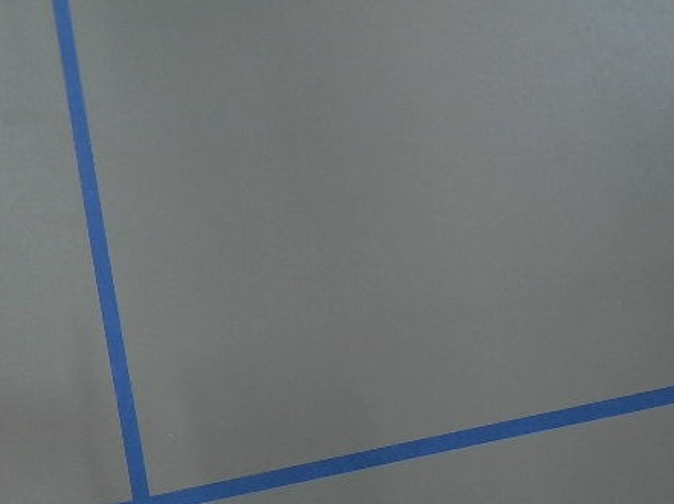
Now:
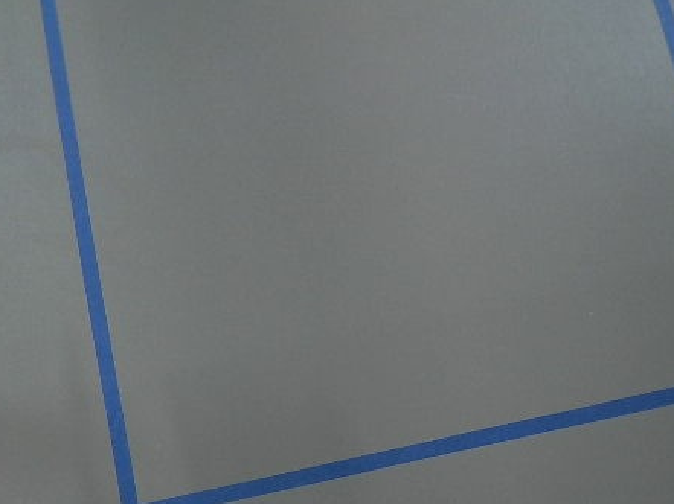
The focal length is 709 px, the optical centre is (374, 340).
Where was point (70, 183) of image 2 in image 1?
[79, 161]
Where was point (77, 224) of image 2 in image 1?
[86, 204]
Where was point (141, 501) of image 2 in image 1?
[152, 492]
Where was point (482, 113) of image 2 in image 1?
[508, 94]
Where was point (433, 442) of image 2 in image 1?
[456, 433]
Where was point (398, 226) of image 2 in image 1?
[421, 209]
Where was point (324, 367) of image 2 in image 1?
[342, 355]
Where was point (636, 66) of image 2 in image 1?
[667, 47]
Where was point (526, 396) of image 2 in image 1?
[552, 387]
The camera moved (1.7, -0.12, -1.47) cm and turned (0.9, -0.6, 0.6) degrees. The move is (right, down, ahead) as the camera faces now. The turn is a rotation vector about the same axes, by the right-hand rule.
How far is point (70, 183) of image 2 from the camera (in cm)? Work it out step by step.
Same point in image 1: (79, 161)
Lens distortion: small
Corrected for the turn = (79, 161) rotated by (-0.9, 0.6, -0.6) degrees = (87, 177)
Disparity in x = 87 − 70 = 17 px
Pixels from centre = 87 − 374 = -287 px
Depth = (focal length × move right − pixels from centre × move ahead) ÷ disparity = (709 × 1.7 − (-287) × (-1.47)) ÷ 17 = (1205.3 − 421.89) ÷ 17 = 783.41 ÷ 17 = 46.1 cm
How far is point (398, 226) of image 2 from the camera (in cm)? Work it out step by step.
Same point in image 1: (421, 209)
Lens distortion: small
Corrected for the turn = (421, 209) rotated by (-0.9, 0.6, -0.6) degrees = (427, 220)
Disparity in x = 427 − 398 = 29 px
Pixels from centre = 427 − 374 = 53 px
Depth = (focal length × move right − pixels from centre × move ahead) ÷ disparity = (709 × 1.7 − 53 × (-1.47)) ÷ 29 = (1205.3 − (-77.91)) ÷ 29 = 1283.21 ÷ 29 = 44.2 cm
